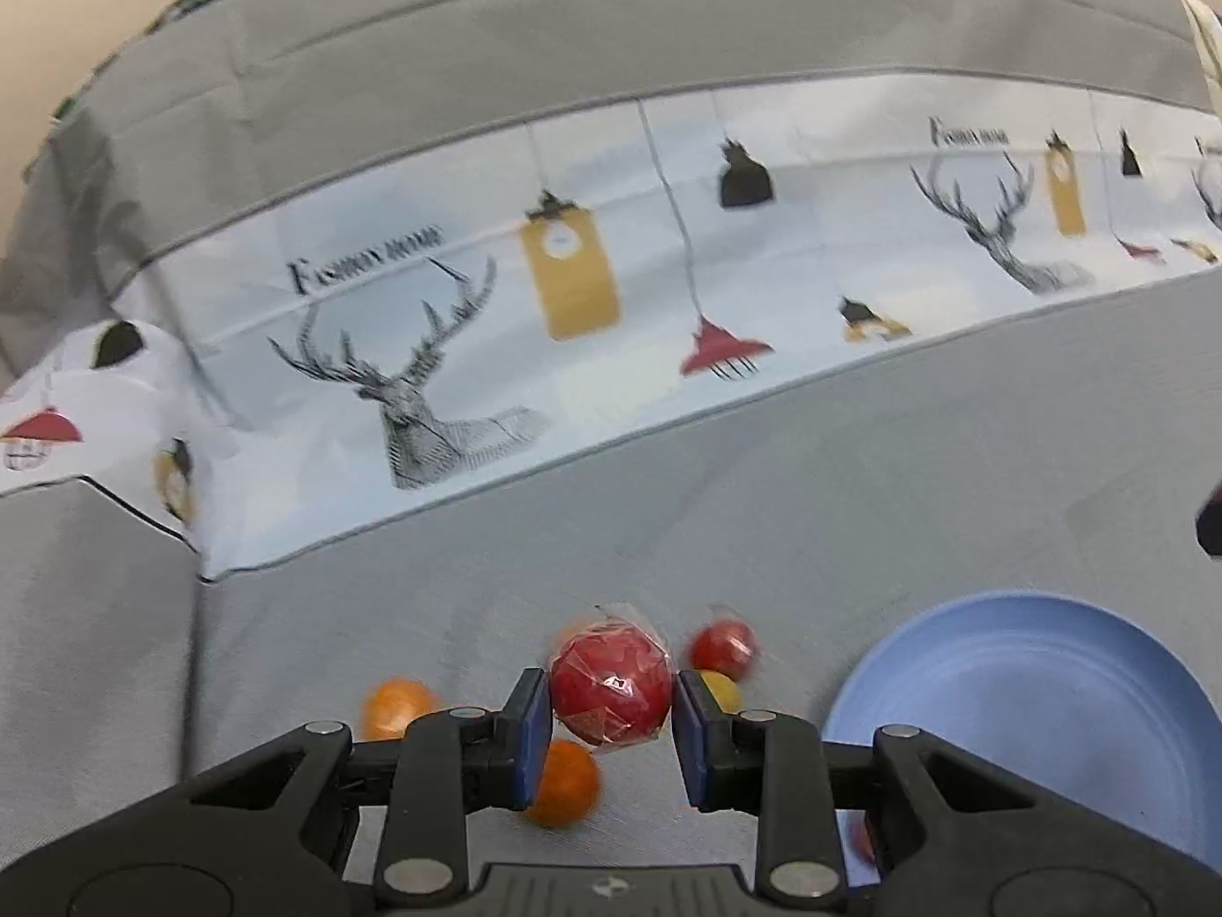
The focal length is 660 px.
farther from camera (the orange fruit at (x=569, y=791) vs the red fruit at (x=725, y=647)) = red fruit
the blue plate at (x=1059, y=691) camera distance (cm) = 25.0
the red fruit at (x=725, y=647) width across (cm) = 3.0
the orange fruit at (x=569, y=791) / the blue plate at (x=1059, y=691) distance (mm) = 229
